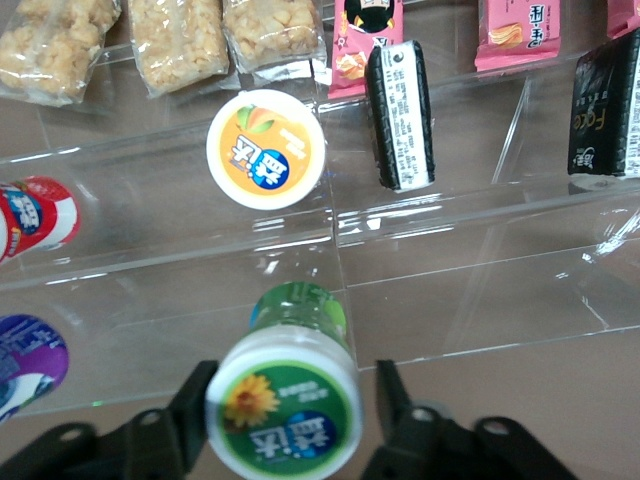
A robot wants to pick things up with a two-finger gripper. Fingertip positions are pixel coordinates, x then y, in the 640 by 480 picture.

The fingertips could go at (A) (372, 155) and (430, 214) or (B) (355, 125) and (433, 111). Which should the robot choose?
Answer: B

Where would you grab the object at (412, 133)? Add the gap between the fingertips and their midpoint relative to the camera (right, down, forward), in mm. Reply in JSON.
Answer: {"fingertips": [[351, 134], [440, 117]], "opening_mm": 52, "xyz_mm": [42, -67, 226]}

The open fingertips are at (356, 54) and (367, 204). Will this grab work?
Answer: No

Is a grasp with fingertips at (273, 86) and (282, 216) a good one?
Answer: Yes

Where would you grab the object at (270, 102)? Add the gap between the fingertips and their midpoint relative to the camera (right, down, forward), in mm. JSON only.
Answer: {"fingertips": [[266, 77], [278, 224]], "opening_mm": 77, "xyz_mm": [-27, -46, 204]}

